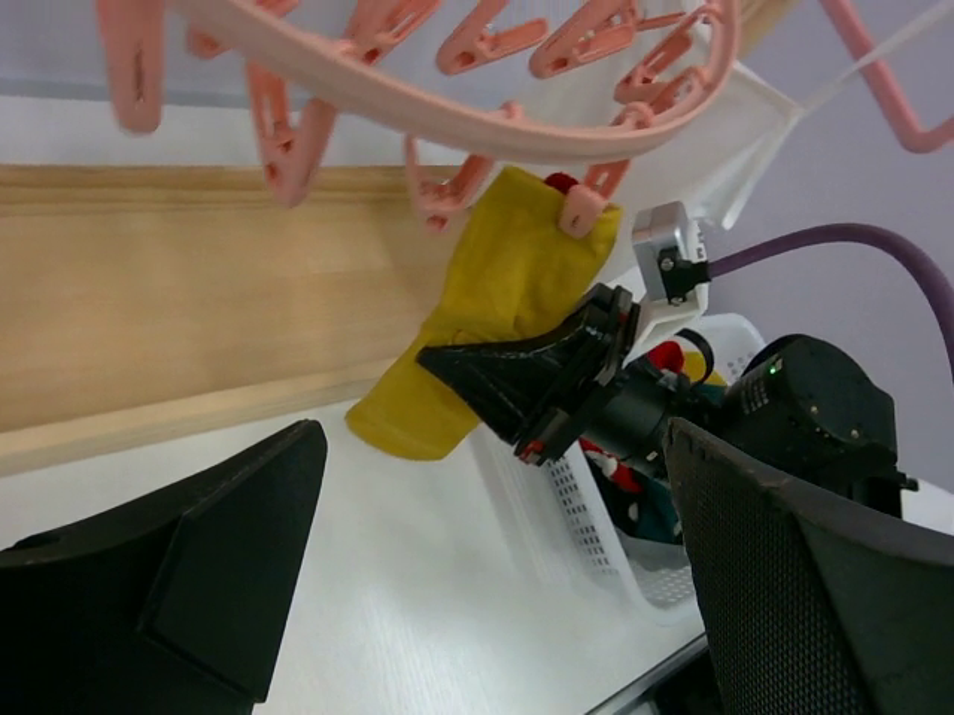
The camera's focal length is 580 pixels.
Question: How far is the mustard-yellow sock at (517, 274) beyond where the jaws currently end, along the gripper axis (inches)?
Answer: 6.4 inches.

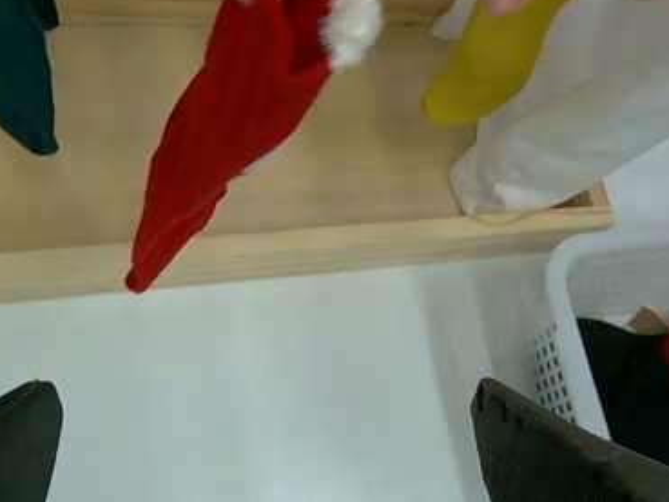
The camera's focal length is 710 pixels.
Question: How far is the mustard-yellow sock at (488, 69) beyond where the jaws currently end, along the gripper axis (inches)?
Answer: 11.6 inches.

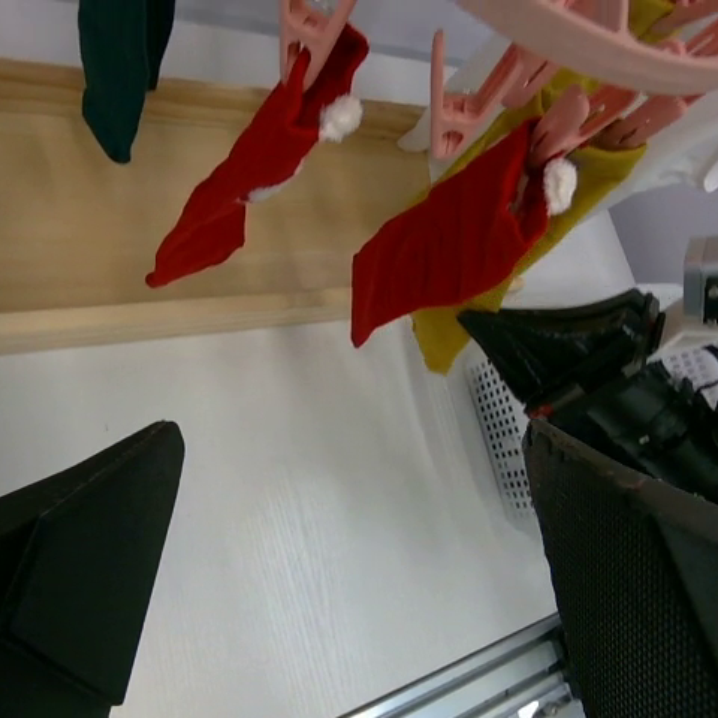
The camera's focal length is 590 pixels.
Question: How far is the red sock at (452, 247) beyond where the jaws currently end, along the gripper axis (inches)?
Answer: 6.4 inches.

